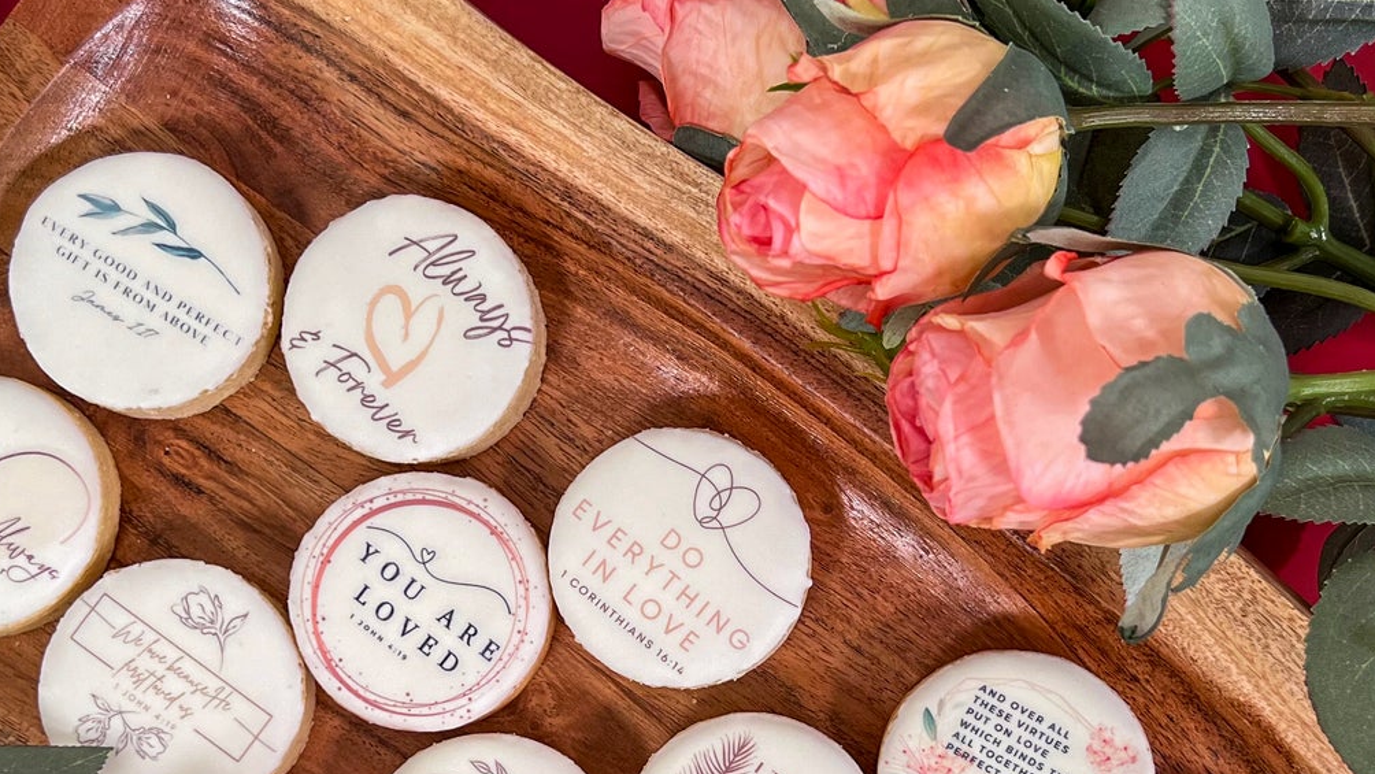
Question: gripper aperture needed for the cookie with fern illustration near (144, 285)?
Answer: Approximately 51 mm

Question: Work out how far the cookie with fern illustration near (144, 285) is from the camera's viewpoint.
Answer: Approximately 379 mm

